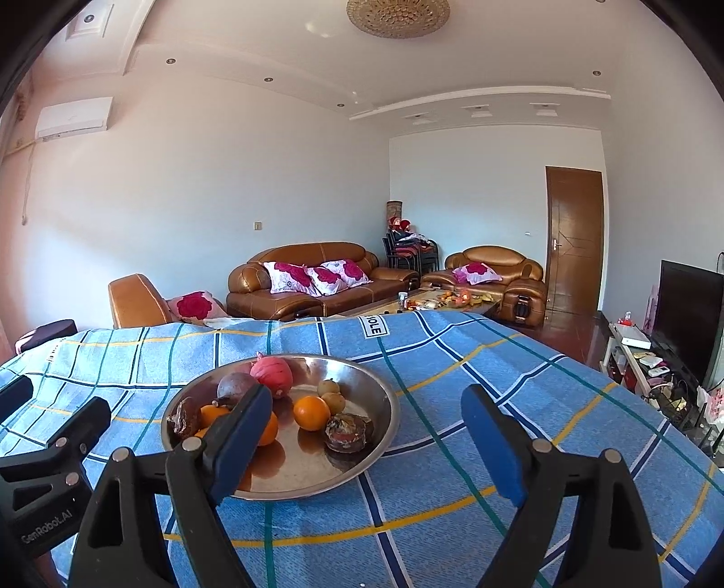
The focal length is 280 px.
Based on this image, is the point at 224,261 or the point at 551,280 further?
the point at 551,280

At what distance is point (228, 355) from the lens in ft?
1.156

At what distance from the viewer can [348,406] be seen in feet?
0.977

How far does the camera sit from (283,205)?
294.3 cm

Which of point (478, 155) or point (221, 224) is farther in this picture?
point (478, 155)

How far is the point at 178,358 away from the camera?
13.13 inches

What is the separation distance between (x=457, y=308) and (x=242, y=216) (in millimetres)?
2266

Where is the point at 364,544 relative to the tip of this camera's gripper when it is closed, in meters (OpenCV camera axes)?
(-0.001, 0.118, 0.007)

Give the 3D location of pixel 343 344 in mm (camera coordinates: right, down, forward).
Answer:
(-30, 46, 385)

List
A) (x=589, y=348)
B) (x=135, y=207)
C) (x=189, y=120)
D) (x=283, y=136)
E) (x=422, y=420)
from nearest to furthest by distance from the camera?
(x=422, y=420) → (x=135, y=207) → (x=189, y=120) → (x=589, y=348) → (x=283, y=136)

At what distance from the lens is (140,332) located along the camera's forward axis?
1.155 feet

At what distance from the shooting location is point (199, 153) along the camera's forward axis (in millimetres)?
2034

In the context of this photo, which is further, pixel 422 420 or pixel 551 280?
pixel 551 280

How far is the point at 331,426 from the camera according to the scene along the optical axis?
0.239 meters

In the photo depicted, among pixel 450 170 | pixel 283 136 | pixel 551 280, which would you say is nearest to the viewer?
pixel 283 136

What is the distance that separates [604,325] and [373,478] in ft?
13.510

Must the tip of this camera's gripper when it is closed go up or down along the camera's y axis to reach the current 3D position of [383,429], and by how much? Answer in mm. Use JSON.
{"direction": "down", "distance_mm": 70}

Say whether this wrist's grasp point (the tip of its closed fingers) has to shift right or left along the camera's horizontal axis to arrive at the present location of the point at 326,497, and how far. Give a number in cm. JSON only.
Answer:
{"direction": "left", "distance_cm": 3.0}

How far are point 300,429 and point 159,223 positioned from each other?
2.583m

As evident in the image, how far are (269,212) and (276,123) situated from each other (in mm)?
1141

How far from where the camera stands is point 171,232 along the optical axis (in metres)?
2.011

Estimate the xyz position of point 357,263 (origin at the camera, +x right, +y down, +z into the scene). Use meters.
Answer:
(-0.095, -0.613, 3.548)

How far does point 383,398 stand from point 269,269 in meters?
2.461

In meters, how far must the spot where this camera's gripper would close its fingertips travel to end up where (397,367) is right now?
0.232

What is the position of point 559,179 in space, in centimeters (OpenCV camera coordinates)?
(277.5, -188.4, 290.6)

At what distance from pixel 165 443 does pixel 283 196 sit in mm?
3200

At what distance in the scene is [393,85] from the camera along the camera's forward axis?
2.599 m
